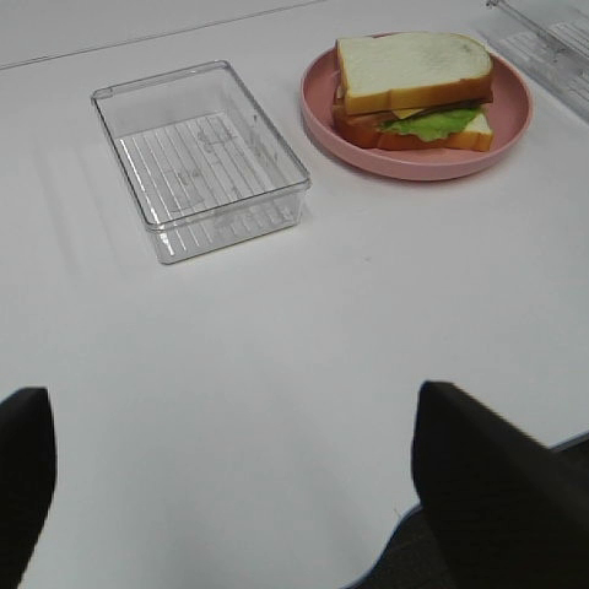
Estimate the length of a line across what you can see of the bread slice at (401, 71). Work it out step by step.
True span ≈ 13.1 cm
Edge pixels: (341, 77), (490, 63)
Span in pixels = √((490 − 341)² + (77 − 63)²) = 150 px
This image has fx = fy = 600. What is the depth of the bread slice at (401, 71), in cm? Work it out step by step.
Depth = focal length × true span / span in pixels = 600 × 13.1 / 150 = 52.4 cm
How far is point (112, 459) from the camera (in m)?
0.372
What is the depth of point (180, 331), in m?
0.433
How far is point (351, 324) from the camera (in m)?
0.434
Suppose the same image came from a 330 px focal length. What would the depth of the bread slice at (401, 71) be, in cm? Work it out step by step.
Depth = focal length × true span / span in pixels = 330 × 13.1 / 150 = 28.8 cm
